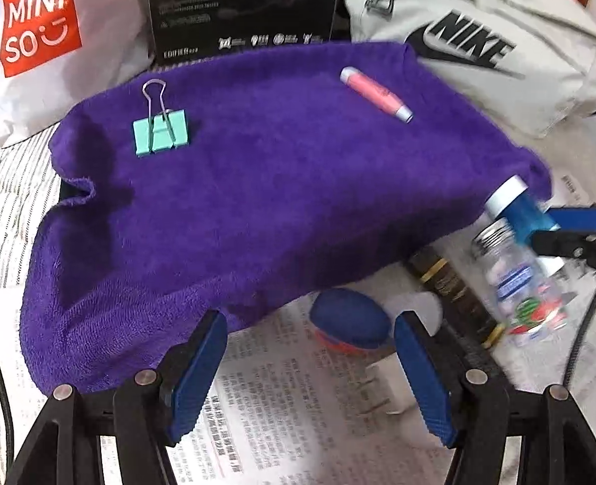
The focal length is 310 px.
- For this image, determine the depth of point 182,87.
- 23.0 cm
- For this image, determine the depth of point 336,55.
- 26.7 cm
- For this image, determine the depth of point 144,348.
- 12.4 cm
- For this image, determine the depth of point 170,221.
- 17.8 cm
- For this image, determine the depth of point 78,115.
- 18.8 cm
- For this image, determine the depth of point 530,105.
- 25.0 cm
